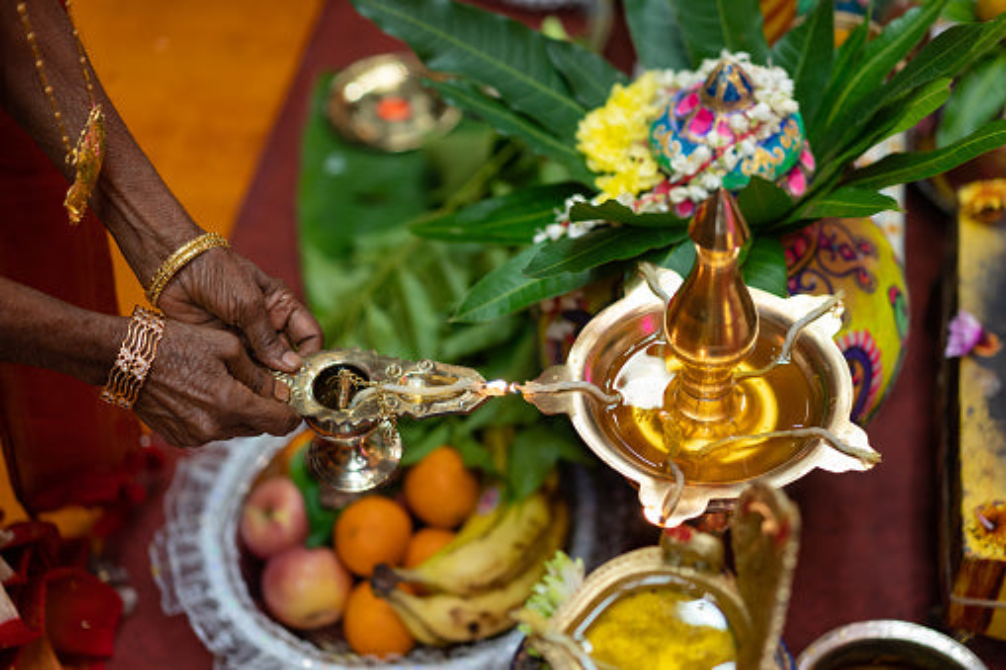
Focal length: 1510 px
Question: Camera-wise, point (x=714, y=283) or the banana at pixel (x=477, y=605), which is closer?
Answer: point (x=714, y=283)

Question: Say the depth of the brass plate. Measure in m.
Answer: approx. 1.540 metres

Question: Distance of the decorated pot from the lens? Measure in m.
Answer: approx. 1.055 metres

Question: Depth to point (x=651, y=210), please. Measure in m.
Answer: approx. 1.044 metres

